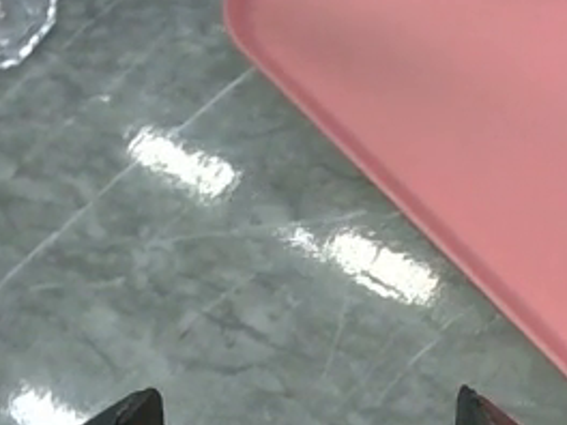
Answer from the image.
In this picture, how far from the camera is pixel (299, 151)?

34.9 centimeters

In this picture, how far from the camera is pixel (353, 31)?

35.5 centimeters

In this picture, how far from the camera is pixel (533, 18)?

33.1 centimeters

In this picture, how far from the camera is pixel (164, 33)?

38.9 centimeters

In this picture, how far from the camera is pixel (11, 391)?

36.0 centimeters

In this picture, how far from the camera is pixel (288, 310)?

33.0 centimeters

